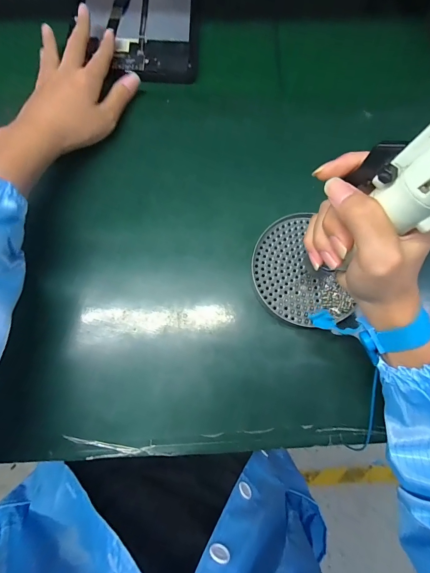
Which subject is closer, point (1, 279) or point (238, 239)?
point (1, 279)

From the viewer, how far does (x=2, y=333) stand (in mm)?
256

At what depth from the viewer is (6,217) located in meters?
0.255

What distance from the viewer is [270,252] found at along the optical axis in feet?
1.038

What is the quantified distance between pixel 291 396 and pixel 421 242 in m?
0.184

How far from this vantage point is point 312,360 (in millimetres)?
306

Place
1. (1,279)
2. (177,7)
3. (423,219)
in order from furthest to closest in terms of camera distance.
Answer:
(177,7) > (1,279) > (423,219)

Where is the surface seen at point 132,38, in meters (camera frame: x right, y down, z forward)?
(-0.099, -0.299, 0.368)

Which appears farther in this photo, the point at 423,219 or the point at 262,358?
the point at 262,358

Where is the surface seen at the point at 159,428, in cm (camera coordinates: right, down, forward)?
(-5.0, 13.1, 30.0)

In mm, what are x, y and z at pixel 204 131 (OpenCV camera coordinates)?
(-11, -188, 372)

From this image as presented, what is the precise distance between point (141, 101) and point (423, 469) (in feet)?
1.453

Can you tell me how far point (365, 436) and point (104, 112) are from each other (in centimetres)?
41.0

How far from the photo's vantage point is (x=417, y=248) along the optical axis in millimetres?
187

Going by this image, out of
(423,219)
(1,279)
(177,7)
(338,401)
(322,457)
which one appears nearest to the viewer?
(423,219)

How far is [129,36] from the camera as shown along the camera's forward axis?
368 millimetres

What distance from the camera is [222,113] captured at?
37.6 cm

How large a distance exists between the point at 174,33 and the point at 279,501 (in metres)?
0.623

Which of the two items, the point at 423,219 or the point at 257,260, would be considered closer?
the point at 423,219

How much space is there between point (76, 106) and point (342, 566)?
1326 mm

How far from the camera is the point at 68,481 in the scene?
37.5cm

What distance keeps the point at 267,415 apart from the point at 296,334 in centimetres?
8.1

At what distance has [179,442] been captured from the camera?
0.297m
